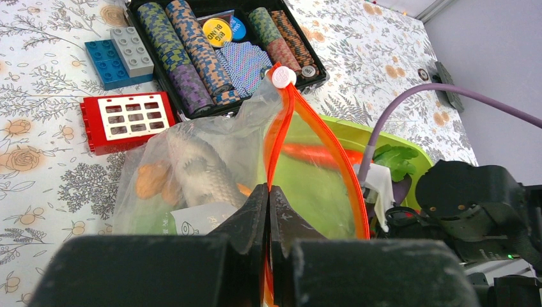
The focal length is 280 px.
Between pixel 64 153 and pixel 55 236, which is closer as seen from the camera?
pixel 55 236

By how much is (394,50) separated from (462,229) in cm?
63.3

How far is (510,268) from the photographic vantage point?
2.007 ft

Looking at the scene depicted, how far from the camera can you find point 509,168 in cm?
70.9

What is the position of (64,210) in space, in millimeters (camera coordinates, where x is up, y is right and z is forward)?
(-60, -232, 302)

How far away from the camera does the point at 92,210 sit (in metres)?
0.31

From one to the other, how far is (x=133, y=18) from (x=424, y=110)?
674mm

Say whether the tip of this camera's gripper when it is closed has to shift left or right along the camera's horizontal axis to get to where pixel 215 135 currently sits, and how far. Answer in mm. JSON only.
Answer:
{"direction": "left", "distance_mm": 54}

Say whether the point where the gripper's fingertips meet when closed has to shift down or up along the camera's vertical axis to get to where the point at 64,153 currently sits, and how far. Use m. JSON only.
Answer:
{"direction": "up", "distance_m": 0.022}

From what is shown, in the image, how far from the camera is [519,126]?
0.69 m

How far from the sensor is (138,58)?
0.36 metres

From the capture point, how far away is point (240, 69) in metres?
0.44

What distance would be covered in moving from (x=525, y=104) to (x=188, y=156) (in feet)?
2.75

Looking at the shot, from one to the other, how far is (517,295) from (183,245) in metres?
0.58

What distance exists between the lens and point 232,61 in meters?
0.44

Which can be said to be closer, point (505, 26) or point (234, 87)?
point (234, 87)

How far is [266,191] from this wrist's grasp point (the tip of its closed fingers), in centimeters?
1.9

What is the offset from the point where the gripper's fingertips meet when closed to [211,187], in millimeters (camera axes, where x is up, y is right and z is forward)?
(-9, -52, 95)

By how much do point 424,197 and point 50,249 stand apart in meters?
0.38

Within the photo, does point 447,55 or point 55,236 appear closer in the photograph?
point 55,236

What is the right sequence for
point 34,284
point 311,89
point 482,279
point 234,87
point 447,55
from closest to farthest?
1. point 34,284
2. point 234,87
3. point 311,89
4. point 482,279
5. point 447,55

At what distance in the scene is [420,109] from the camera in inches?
27.53

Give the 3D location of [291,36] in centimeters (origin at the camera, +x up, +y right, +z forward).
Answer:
(22.4, 3.5, 51.0)

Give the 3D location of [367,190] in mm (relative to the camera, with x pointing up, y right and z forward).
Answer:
(-40, 112, 324)

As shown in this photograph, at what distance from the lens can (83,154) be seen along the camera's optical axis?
328 mm

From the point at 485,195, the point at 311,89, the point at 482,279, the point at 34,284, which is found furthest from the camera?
the point at 482,279

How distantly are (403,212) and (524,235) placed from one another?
12.0cm
